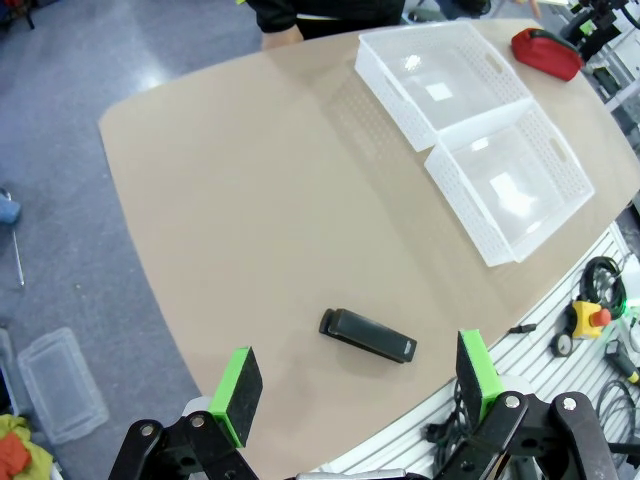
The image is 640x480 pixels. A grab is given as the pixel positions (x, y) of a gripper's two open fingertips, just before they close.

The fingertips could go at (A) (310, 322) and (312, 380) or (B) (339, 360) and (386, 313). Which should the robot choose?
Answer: B

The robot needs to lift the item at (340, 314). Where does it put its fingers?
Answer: [[360, 357], [375, 318]]

